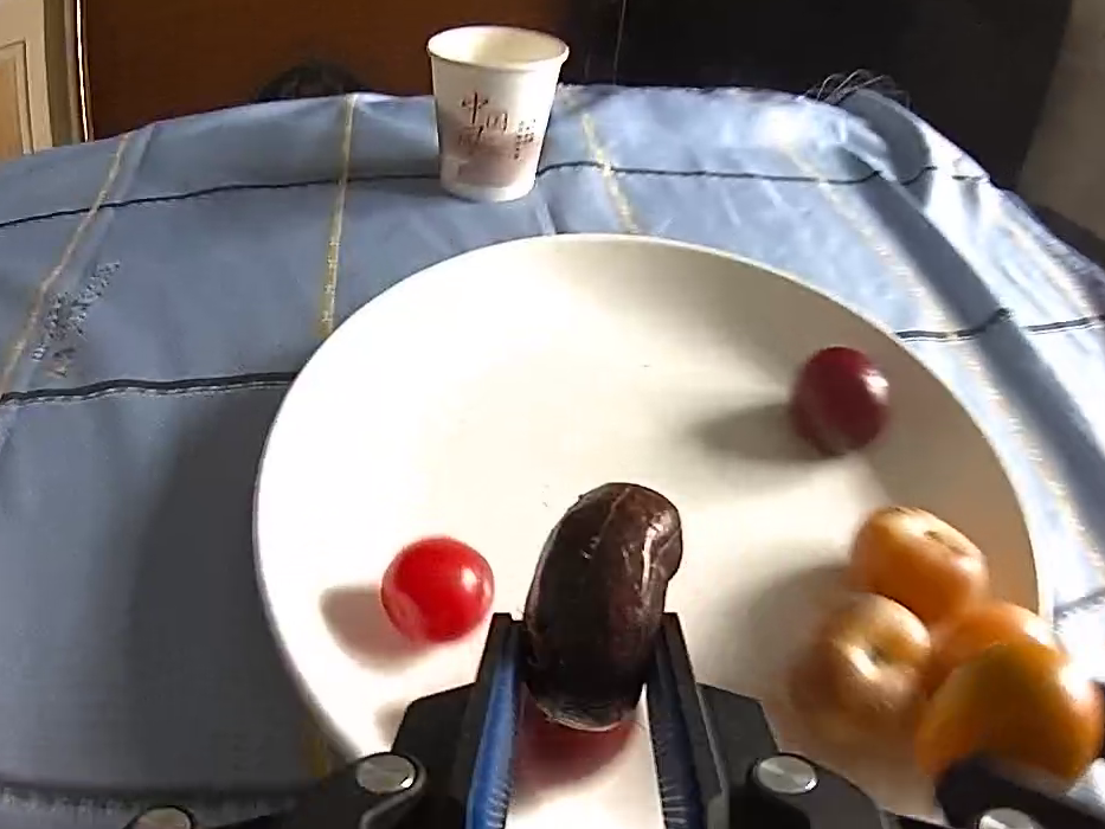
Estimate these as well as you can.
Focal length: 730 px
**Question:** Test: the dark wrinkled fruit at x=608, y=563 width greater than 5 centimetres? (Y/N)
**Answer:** N

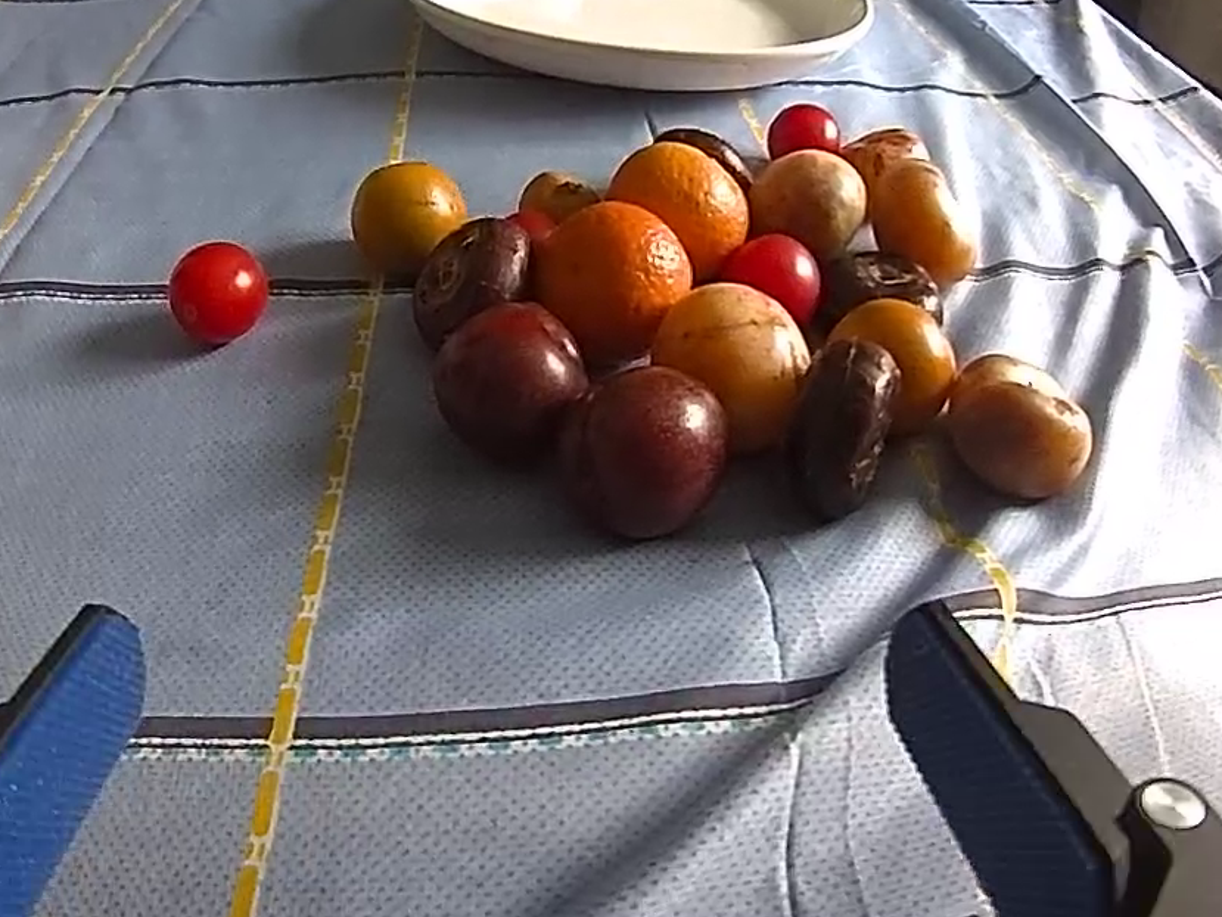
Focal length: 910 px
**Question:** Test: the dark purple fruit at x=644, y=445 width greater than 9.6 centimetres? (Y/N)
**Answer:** N

